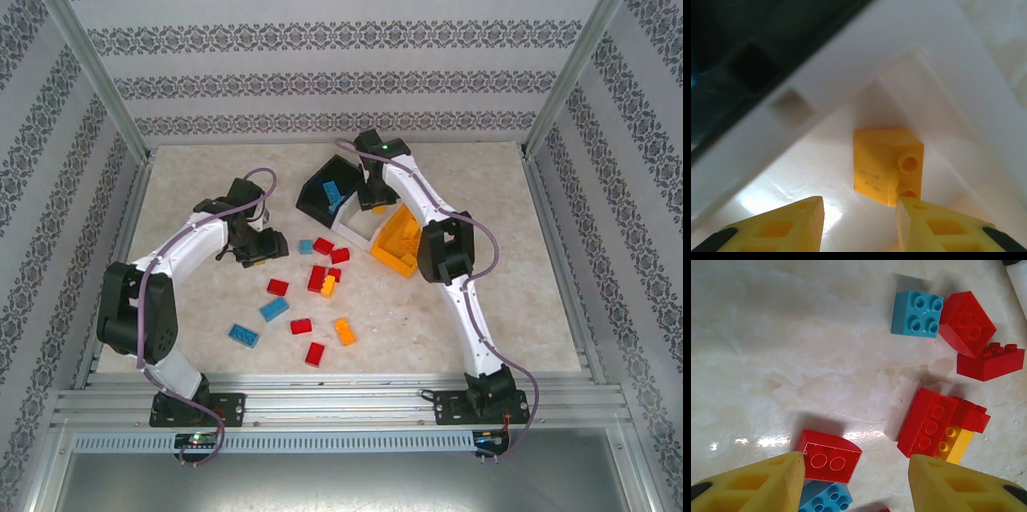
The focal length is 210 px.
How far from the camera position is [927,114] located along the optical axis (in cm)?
11.9

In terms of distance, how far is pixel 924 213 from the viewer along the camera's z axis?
0.239ft

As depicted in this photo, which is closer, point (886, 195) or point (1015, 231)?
point (886, 195)

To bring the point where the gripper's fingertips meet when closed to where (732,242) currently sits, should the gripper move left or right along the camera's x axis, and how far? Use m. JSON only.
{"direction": "left", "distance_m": 0.036}

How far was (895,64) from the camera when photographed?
110mm

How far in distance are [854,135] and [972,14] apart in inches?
3.52

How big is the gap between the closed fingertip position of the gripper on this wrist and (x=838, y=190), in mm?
37

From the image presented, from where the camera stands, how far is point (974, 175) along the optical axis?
0.427ft

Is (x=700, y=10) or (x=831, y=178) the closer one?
(x=700, y=10)

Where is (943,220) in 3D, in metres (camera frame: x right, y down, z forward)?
(0.029, 0.032, 0.070)

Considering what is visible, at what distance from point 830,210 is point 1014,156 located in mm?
120

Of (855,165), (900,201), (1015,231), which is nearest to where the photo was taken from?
(900,201)

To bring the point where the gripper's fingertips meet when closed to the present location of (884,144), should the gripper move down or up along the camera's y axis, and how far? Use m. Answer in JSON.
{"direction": "up", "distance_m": 0.028}

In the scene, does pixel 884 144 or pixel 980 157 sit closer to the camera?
pixel 884 144

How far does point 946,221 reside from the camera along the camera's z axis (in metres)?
0.07

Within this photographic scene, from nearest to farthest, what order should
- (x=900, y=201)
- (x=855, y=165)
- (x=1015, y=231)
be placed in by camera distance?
(x=900, y=201)
(x=855, y=165)
(x=1015, y=231)

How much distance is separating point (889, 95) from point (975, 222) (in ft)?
0.24

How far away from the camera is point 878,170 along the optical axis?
9.8cm

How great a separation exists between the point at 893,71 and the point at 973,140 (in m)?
0.07

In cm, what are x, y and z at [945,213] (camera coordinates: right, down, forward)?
(3.1, 3.0, 7.3)

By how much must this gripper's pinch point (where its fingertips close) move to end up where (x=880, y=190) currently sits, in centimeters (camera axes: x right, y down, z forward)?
(0.9, -0.5, 0.5)

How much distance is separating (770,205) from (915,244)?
0.10 metres

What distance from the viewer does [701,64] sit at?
97 mm

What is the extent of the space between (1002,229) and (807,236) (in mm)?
141

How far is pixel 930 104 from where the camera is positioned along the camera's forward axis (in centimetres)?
11.8

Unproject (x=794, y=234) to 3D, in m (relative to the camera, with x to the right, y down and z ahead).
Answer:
(-0.019, 0.032, 0.061)

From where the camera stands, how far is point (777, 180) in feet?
0.41
